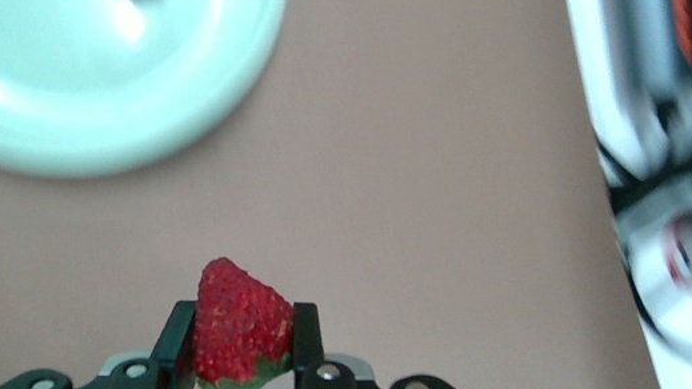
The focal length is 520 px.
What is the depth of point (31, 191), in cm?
24.6
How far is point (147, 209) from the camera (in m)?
0.26
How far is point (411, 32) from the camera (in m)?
0.29
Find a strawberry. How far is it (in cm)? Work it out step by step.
Position in the image: (244, 321)
Edge pixels: (195, 327), (292, 331)
Span in the image = sqrt((292 - 195)^2 + (331 - 327)^2) = 97 px
Actual span ≈ 2.6 cm
Distance = focal length * actual span / span in the image = 520 * 2.6 / 97 = 13.9 cm
